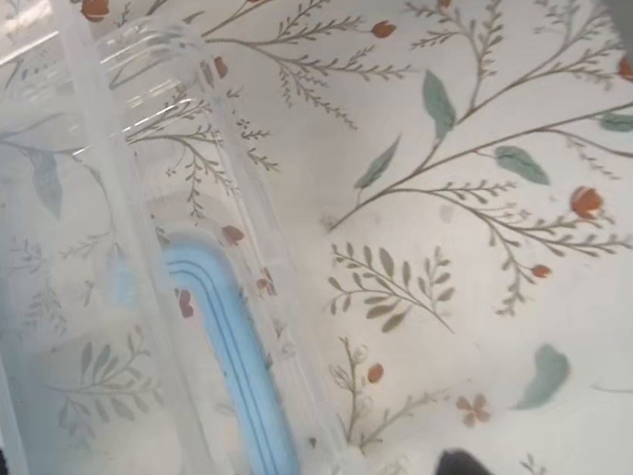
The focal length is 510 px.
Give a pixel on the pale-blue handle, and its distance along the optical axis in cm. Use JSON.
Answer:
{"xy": [230, 335], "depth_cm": 23.2}

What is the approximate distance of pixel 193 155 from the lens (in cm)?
23.6

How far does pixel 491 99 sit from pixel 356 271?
8.8cm

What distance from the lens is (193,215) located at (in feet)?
0.77

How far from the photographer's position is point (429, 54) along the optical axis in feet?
0.76

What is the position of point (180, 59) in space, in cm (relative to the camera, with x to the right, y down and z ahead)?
(-6.8, -8.2, 23.8)

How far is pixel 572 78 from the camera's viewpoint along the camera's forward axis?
0.741 feet

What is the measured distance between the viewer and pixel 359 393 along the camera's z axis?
227 millimetres

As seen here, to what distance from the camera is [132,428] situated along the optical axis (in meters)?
0.23

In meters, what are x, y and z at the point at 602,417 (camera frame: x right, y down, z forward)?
(0.103, 0.061, 0.221)

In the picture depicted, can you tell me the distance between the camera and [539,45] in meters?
0.23

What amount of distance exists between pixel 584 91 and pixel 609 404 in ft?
0.37

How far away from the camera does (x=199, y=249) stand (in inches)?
9.21

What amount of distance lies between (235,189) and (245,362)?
73mm
